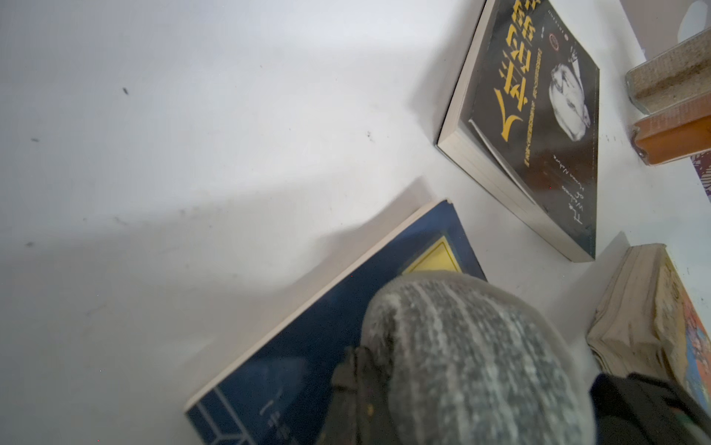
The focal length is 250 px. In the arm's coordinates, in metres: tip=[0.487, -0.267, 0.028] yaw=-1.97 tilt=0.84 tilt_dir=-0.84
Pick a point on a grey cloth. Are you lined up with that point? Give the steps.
Grey cloth: pixel (507, 353)
Where the gripper would land, going straight down: (354, 359)
Error right in the picture ≈ 0.028 m
Error up in the picture ≈ 0.008 m
Picture right, in the arm's axes = (cos(yaw), sin(yaw)) = (cos(-1.97), sin(-1.97)) = (-0.389, -0.921)
Picture up, in the arm's axes = (-sin(yaw), cos(yaw)) = (0.921, -0.389)
Move = error right × picture right + error up × picture up = 0.028 × (-0.389, -0.921) + 0.008 × (0.921, -0.389) = (-0.004, -0.029) m
Goal = tip + move = (0.487, -0.267) + (-0.004, -0.029) = (0.483, -0.296) m
Distance to move = √((-0.004)² + (-0.029)²) = 0.029 m
Lined up (within 0.02 m)? 0.029 ≥ 0.02, so no
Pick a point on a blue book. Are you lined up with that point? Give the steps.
Blue book: pixel (263, 404)
Where the gripper would land, going straight down: (354, 359)
Error right in the picture ≈ -0.031 m
Error up in the picture ≈ -0.011 m
Picture right, in the arm's axes = (cos(yaw), sin(yaw)) = (cos(-1.97), sin(-1.97)) = (-0.389, -0.921)
Picture up, in the arm's axes = (-sin(yaw), cos(yaw)) = (0.921, -0.389)
Move = error right × picture right + error up × picture up = -0.031 × (-0.389, -0.921) + (-0.011) × (0.921, -0.389) = (0.002, 0.033) m
Goal = tip + move = (0.487, -0.267) + (0.002, 0.033) = (0.489, -0.234) m
Distance to move = √(0.002² + 0.033²) = 0.033 m
Lined up (within 0.02 m)? 0.033 ≥ 0.02, so no
